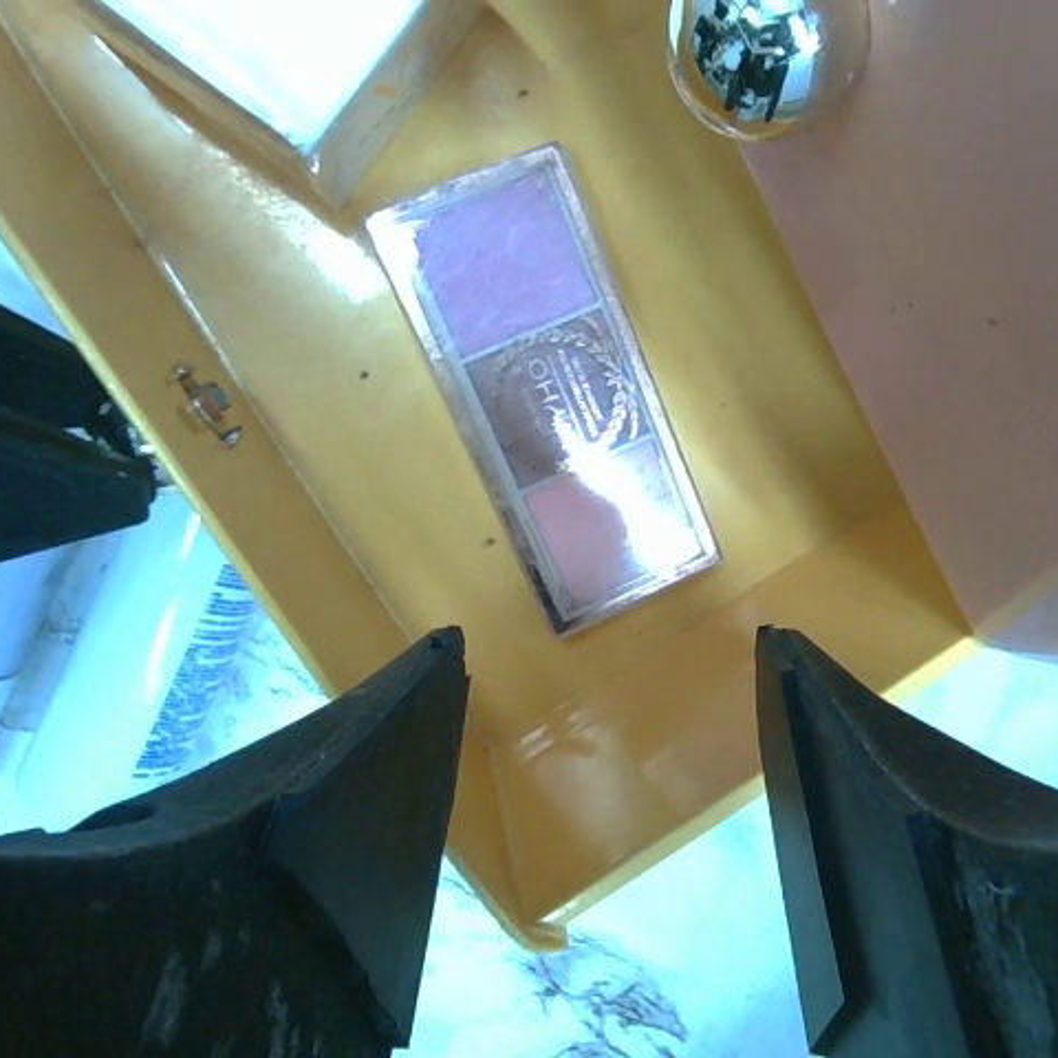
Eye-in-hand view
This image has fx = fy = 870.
The pink palette is approximately 4.5 centimetres in width.
Measured end to end, the pink palette is approximately 10.5 centimetres.
